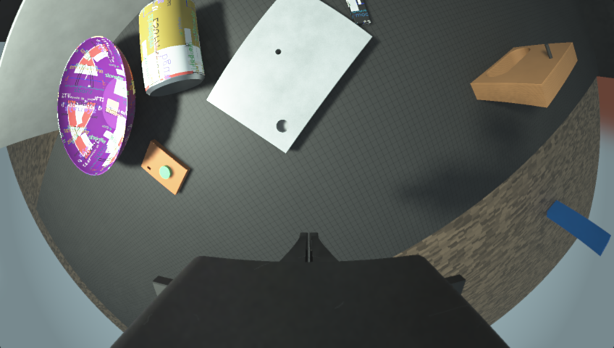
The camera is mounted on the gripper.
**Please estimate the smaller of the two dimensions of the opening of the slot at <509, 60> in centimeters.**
4.8 cm

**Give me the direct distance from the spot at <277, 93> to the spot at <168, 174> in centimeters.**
18.8 cm

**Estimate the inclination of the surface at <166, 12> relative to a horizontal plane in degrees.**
29°

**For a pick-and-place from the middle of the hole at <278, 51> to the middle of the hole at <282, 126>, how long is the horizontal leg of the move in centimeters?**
8.7 cm

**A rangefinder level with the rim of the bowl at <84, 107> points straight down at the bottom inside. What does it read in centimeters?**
6.9 cm

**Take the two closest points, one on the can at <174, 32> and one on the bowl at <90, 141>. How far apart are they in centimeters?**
2.0 cm

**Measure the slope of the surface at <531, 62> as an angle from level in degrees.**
90°

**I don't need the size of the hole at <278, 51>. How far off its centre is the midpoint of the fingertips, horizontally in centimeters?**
15.3 cm

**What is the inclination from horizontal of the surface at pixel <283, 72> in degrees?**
0°

